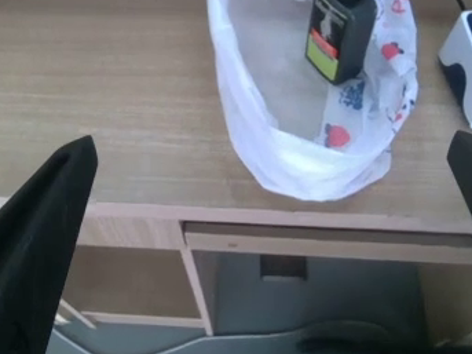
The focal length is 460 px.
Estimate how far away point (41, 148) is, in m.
0.446
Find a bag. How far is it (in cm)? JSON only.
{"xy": [313, 127], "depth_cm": 45.9}
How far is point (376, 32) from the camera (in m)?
0.477
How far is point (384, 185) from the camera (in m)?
0.425
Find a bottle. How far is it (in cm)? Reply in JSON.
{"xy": [343, 11], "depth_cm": 41.6}
